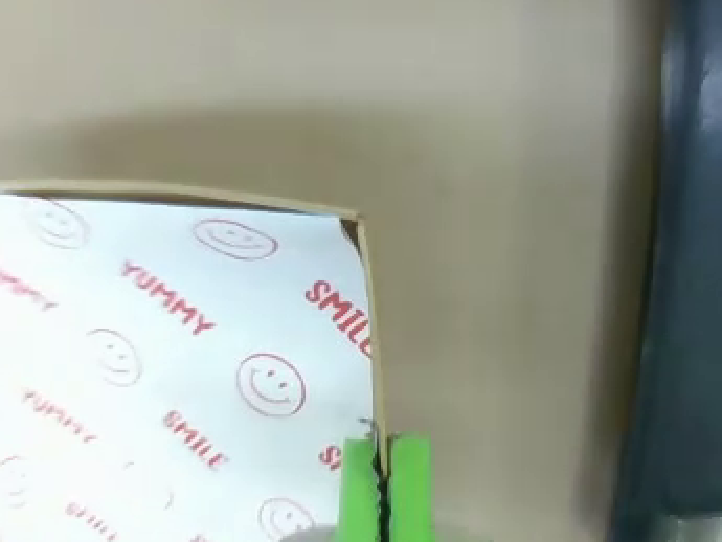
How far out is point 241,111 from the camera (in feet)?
0.810

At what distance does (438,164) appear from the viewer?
24.9 centimetres

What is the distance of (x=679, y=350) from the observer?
256 mm

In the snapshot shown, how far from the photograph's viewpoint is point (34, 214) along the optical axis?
0.519 feet

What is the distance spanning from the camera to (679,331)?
254 millimetres

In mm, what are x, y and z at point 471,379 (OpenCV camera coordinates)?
(40, 39, 272)

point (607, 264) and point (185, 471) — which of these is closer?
point (185, 471)

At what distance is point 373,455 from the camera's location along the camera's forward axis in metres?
0.144

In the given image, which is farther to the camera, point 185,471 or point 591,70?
point 591,70

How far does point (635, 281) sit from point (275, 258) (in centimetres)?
15.5

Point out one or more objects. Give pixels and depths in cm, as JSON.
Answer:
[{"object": "empty box", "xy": [120, 369], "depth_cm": 17.3}]

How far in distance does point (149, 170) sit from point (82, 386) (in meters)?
0.100

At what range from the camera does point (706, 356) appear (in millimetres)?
257

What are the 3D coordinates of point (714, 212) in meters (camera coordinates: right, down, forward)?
(0.121, -0.020, 0.240)

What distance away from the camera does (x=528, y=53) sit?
0.770 feet

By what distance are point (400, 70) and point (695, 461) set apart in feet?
0.605

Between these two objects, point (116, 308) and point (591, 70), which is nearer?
point (116, 308)

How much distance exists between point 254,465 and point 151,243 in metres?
0.062
